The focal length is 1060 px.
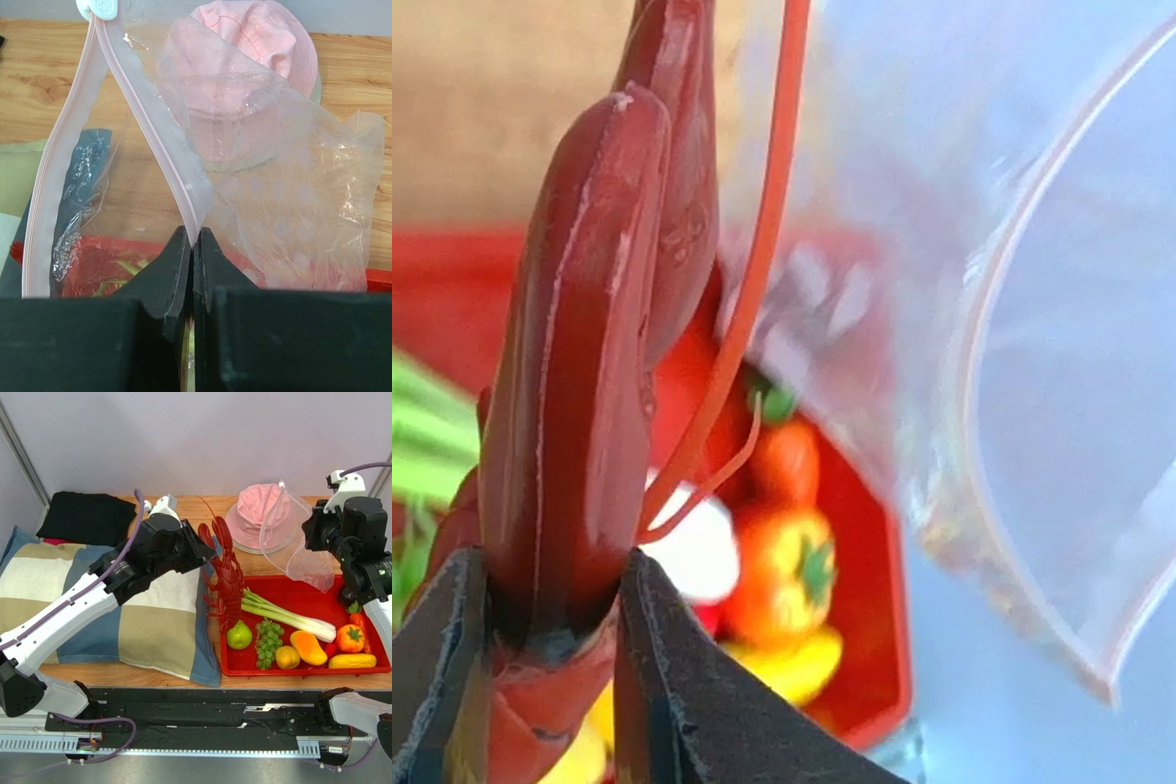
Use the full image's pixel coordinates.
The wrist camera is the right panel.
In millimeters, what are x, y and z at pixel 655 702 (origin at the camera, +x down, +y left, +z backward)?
(27, 11, -91)

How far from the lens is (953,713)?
0.800 meters

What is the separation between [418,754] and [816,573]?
20.30 inches

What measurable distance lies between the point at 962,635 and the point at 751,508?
0.860ft

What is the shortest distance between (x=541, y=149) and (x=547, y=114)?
19 mm

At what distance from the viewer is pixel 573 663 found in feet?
0.454

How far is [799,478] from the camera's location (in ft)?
2.047

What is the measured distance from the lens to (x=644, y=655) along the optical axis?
103mm

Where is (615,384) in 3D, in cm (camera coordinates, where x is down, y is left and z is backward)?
(-0.1, 1.9, -11.8)

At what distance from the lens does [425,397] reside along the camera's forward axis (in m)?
0.431

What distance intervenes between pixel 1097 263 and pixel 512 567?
0.247 metres

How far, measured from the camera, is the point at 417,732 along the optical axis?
0.258ft

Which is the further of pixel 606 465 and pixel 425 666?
pixel 606 465

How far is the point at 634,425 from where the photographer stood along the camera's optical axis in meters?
0.126

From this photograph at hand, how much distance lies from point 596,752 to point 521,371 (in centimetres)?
38.8

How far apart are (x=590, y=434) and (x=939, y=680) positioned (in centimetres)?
73.1

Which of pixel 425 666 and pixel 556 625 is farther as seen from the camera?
pixel 556 625

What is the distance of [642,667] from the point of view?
0.329 ft

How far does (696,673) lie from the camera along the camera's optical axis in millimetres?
99

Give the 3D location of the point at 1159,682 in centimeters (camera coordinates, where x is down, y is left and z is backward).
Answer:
(18.5, -23.1, -71.6)
